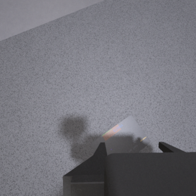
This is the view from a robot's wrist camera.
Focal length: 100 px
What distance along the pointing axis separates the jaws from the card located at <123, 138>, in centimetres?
4.3 centimetres
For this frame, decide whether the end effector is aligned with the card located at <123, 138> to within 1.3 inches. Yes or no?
yes
